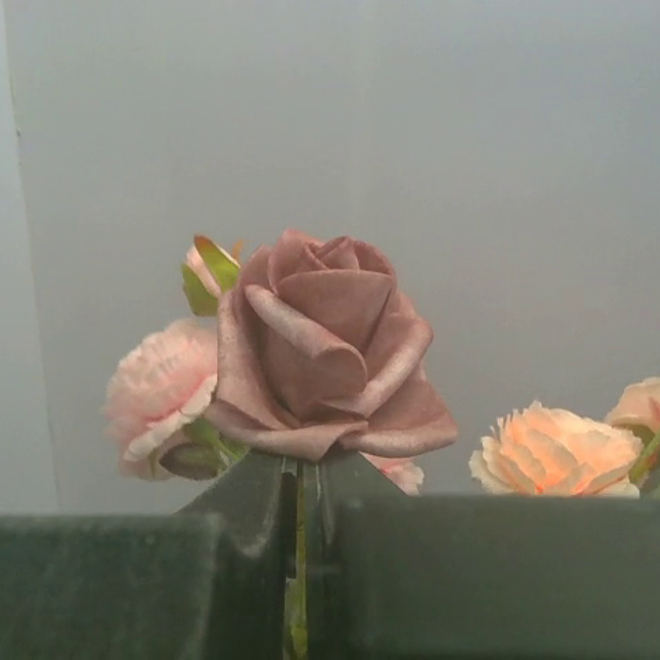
If the column index for the bouquet seen at (282, 374) were accidentally copied from the green stem seen at (638, 470), would it be too small or too large, with columns numbered left to right?
too large
Keeping the pink rose seen at (323, 385) visible while masking the green stem seen at (638, 470), from which side of the image should a card slide in: right or left?
right
